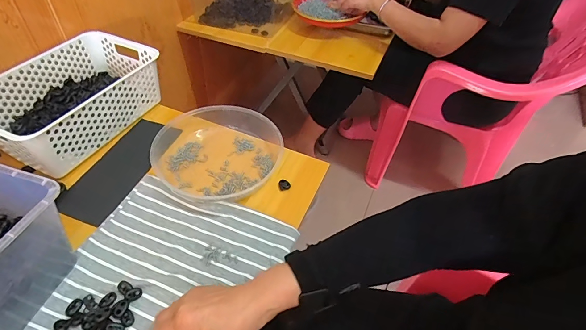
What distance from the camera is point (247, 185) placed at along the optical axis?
0.584m

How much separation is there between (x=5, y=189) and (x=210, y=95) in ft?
3.408

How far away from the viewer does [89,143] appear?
0.594 meters

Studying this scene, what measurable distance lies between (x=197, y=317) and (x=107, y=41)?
64.1 centimetres

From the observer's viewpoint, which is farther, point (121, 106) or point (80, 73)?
point (80, 73)

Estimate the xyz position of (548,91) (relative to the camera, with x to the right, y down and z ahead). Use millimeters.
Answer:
(596, -174, 836)

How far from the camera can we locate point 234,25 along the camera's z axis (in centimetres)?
100.0

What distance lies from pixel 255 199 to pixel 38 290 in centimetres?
32.6

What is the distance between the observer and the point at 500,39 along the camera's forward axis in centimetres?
84.9

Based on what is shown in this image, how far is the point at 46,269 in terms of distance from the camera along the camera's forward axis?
17.58 inches

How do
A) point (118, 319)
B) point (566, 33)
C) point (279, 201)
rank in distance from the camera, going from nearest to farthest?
point (118, 319) → point (279, 201) → point (566, 33)

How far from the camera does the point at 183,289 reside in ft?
1.491

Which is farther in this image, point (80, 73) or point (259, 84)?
point (259, 84)

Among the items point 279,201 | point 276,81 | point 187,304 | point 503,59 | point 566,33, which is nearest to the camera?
point 187,304

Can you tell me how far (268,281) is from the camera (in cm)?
37.1

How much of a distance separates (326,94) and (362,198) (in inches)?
15.55

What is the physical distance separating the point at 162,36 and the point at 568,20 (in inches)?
46.90

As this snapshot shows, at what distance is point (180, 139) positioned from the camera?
660 mm

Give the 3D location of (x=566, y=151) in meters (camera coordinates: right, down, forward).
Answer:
(1.270, -0.065, 1.679)

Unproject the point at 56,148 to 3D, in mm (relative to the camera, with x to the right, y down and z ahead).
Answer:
(-386, -26, 532)

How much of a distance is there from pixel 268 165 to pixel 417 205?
0.943 feet

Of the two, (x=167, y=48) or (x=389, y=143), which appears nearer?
(x=167, y=48)

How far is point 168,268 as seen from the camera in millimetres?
474
